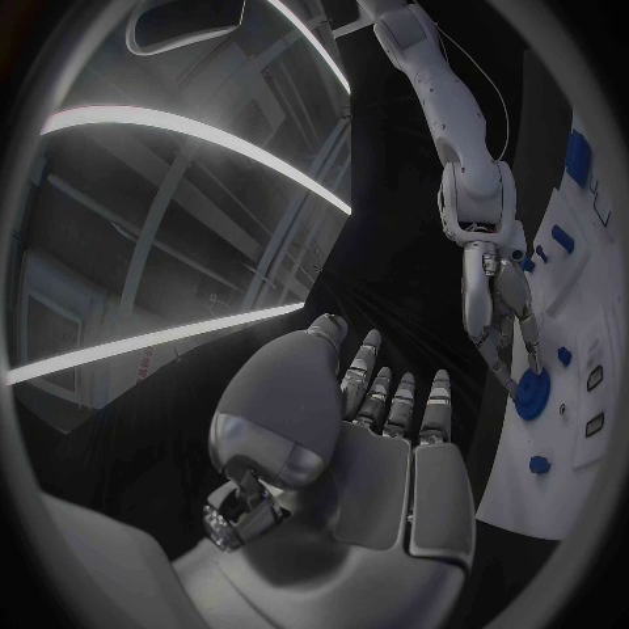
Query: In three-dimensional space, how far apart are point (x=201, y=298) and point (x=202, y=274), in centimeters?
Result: 25.5 centimeters.
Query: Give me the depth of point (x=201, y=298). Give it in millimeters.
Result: 2066 millimeters.
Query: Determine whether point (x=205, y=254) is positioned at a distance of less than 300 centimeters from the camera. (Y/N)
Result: Y.
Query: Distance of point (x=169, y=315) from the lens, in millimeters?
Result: 1852 millimeters.
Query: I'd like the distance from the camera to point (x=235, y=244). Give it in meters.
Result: 2.159 meters.
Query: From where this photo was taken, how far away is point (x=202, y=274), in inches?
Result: 78.9 inches.
